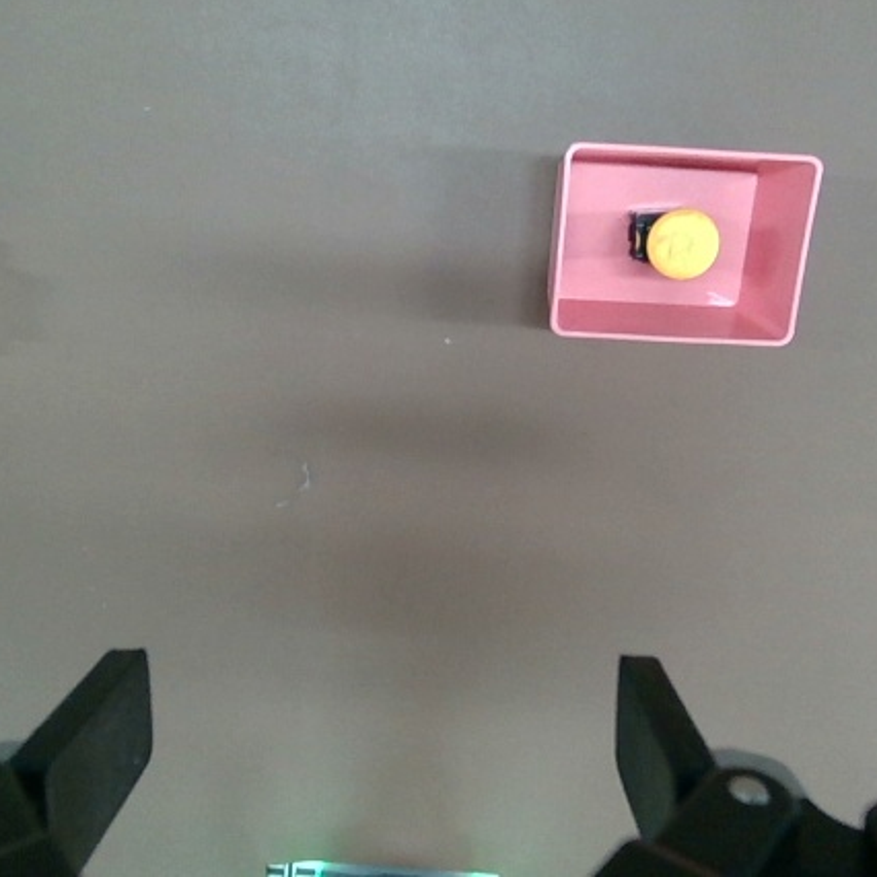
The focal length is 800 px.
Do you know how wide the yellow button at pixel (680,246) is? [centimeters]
The real-world width of the yellow button at pixel (680,246) is close to 3.7 centimeters.
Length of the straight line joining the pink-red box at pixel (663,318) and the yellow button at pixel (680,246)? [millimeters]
Going straight from the pink-red box at pixel (663,318) to the yellow button at pixel (680,246) covers 75 millimeters.
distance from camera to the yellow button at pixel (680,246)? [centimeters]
In this image, the depth of the yellow button at pixel (680,246) is roughly 43.9 centimeters.
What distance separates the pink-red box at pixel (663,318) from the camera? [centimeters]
The pink-red box at pixel (663,318) is at a depth of 50.5 centimeters.
